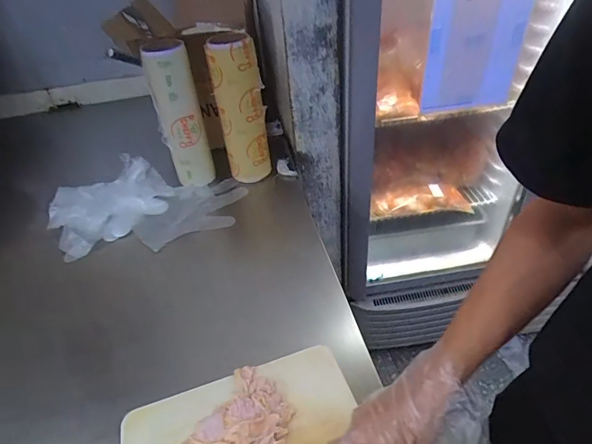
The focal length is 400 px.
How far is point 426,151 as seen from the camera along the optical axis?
1.193m

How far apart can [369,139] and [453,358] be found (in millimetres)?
716

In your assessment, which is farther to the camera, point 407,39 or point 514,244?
point 407,39

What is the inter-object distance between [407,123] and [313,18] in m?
0.384

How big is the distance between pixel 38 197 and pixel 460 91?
1.617 metres

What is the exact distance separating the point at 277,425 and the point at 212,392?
0.108 meters

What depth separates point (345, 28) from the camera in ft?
2.717

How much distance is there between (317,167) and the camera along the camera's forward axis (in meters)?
1.051

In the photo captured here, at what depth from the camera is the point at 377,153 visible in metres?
1.102

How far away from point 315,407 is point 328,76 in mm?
670

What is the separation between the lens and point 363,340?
1.361 meters

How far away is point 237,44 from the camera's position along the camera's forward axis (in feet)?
2.567

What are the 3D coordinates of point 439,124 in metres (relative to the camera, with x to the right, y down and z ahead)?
(0.405, -0.274, 1.141)

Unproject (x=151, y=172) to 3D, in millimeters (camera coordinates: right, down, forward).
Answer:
(-366, -126, 1024)

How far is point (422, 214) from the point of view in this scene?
124.3 centimetres

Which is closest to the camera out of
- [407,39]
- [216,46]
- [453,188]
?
[216,46]

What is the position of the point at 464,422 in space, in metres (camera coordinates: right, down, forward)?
(0.159, 0.189, 0.382)

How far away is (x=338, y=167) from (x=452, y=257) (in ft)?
1.883

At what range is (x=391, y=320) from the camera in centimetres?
137.8

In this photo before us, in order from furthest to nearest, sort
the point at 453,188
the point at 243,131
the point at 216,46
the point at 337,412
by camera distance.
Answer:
the point at 453,188 → the point at 243,131 → the point at 216,46 → the point at 337,412

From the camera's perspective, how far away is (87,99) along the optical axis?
4.896ft

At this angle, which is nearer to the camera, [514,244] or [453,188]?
[514,244]
